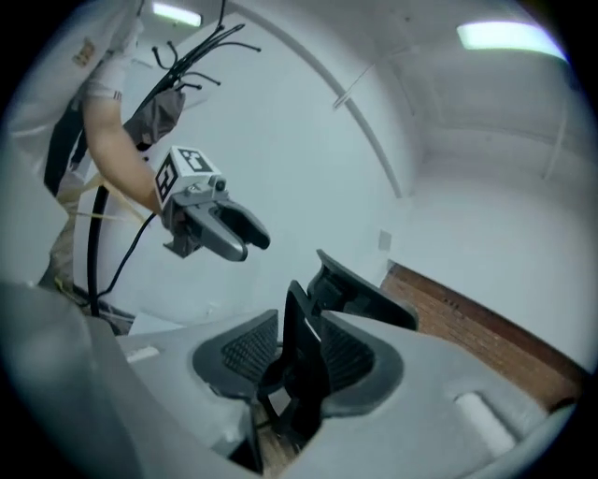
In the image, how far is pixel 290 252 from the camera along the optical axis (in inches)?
41.09

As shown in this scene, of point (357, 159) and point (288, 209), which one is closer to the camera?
point (288, 209)

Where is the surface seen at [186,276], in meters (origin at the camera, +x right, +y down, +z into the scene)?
(-0.700, 0.230, 0.724)

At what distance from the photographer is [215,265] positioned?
2.632 feet

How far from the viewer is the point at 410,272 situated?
143.1 cm

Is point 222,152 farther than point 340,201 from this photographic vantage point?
No

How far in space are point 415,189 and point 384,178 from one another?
2.446 ft

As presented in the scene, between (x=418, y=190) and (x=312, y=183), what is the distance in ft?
5.524

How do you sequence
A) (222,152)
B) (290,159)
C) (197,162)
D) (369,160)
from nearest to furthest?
1. (197,162)
2. (222,152)
3. (290,159)
4. (369,160)

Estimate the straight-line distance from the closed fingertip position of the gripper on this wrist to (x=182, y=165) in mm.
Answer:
215

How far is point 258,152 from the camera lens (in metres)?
0.738

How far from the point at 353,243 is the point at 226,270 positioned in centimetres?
116.4

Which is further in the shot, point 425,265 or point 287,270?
point 425,265

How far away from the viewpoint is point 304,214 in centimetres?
101.0

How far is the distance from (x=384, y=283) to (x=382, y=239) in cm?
57.2

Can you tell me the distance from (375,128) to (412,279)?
1.662 metres

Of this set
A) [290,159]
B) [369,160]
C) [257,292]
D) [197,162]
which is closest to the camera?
[197,162]

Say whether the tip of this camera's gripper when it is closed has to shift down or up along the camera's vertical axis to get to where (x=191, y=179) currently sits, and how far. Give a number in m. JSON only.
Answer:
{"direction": "up", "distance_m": 0.133}

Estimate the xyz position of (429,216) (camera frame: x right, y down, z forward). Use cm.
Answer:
(158.4, -27.8, 136.2)

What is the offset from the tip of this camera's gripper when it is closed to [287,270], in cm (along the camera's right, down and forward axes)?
(-9.0, 19.3, 97.7)

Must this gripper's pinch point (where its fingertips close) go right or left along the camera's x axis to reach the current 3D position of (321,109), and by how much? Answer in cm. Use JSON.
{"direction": "right", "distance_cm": 16.7}

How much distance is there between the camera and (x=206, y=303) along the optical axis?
2.735ft

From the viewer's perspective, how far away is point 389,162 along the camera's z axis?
1.221 metres

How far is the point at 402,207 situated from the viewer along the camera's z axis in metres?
1.557

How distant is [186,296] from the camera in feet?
2.457

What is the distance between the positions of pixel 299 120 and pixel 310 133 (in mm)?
117

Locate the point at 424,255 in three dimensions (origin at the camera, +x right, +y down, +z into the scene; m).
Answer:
(1.398, 0.186, 1.277)
